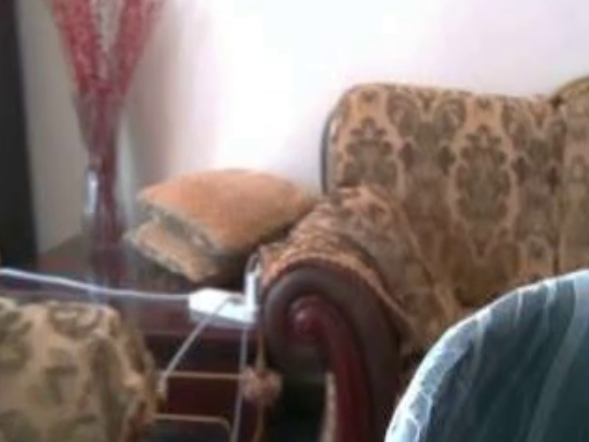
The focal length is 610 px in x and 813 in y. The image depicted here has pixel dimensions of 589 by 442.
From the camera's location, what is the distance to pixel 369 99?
193.9 centimetres

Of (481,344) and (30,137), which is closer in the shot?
(481,344)

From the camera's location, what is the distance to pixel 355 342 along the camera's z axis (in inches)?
54.12

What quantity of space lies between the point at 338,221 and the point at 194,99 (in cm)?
92.6

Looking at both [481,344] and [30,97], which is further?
[30,97]

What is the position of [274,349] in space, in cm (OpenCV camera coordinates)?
(-4.4, 22.5, 140.8)

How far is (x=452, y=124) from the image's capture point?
1.90 metres

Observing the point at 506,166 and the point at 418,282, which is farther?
the point at 506,166

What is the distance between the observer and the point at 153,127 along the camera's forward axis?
230.2 centimetres

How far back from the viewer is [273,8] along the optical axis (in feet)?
7.26

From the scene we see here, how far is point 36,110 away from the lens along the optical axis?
2.34 metres

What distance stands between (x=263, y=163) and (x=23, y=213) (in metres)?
0.88

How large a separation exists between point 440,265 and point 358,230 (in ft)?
1.53

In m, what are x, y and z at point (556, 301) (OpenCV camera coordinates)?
(0.114, 0.026, 0.252)

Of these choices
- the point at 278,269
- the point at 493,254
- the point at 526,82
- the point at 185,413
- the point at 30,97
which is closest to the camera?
the point at 278,269

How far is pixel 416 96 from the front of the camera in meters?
1.93

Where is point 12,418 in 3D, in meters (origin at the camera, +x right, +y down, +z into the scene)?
(-0.405, 0.215, 0.898)

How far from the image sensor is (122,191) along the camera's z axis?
91.80 inches

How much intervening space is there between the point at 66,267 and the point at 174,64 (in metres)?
0.68

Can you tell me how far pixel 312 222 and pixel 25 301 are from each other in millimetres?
788

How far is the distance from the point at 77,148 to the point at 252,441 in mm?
1258

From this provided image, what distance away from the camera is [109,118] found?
2.12m

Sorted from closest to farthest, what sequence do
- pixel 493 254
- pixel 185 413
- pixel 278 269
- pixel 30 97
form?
pixel 278 269
pixel 185 413
pixel 493 254
pixel 30 97
